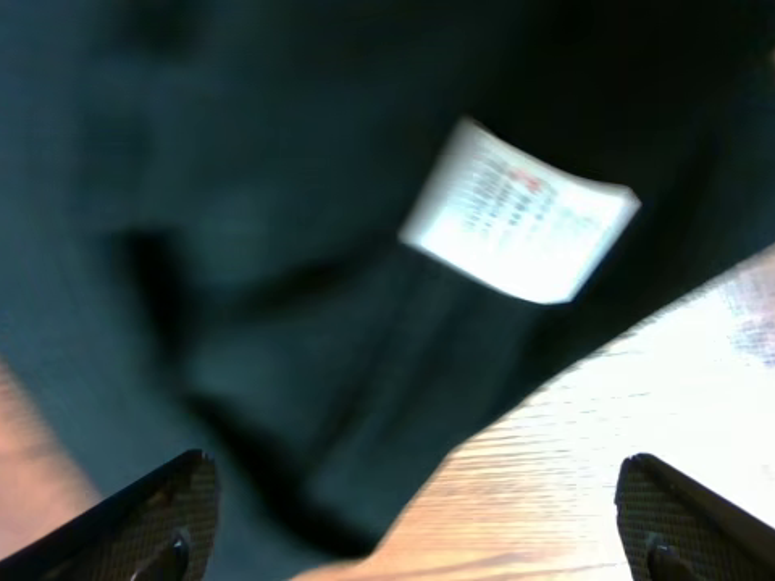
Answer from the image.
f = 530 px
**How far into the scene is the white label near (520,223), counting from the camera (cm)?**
It's 15.3 centimetres away.

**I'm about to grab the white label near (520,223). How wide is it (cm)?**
Looks like 5.4 centimetres.

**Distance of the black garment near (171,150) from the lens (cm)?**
Its depth is about 17.3 centimetres.

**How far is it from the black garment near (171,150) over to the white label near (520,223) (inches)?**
I get 4.6 inches.

